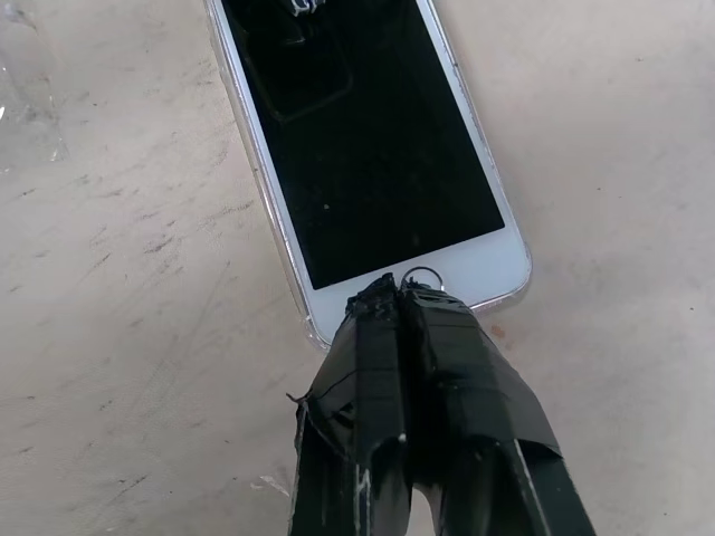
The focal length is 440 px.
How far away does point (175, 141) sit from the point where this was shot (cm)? 11.9 cm or so.
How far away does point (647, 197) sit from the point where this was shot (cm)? 11.8 cm or so.
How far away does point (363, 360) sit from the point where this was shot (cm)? 6.8 cm or so.
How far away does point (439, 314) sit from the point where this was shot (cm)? 7.9 cm or so.
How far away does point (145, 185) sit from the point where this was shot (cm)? 11.8 cm or so.
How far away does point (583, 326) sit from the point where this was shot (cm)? 11.3 cm or so.
